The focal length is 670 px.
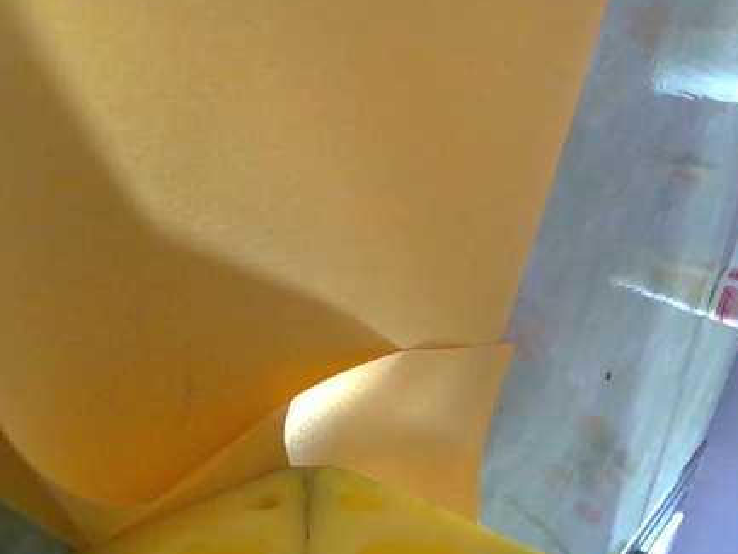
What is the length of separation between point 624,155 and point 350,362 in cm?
10.6

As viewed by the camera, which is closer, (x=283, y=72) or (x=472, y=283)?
(x=283, y=72)

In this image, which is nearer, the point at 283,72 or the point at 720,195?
the point at 283,72

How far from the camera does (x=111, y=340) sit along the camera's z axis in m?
0.060

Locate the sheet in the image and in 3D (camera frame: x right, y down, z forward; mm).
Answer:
(266, 150), at (-11, -13, 69)

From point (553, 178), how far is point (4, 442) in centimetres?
11.0

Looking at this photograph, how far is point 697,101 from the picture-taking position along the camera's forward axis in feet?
0.680

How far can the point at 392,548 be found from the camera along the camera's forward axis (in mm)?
72

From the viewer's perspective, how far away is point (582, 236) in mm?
161

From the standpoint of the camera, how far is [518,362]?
6.12 inches

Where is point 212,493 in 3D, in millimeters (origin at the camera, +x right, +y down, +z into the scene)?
(-19, 25, 78)

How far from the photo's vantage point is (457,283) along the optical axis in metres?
0.114

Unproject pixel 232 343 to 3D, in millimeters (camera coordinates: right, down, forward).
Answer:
(-15, 7, 74)

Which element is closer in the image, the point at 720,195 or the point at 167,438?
the point at 167,438

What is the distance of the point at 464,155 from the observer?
4.00 inches

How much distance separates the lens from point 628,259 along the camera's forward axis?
203 mm

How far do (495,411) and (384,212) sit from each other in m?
0.079

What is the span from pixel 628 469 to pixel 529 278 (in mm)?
232
